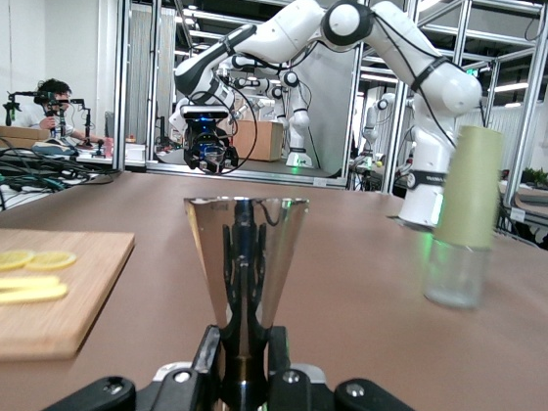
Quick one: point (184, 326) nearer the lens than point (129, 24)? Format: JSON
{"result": true}
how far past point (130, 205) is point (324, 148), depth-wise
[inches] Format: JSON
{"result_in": 75.6}
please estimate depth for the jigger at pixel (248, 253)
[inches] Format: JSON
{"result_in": 4.6}
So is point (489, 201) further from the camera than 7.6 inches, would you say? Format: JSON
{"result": true}
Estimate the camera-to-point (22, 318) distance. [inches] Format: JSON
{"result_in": 13.3}
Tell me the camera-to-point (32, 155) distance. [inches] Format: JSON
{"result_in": 50.0}
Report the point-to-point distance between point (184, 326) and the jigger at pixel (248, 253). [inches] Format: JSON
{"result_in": 11.6}
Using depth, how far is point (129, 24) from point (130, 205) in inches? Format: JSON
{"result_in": 36.0}
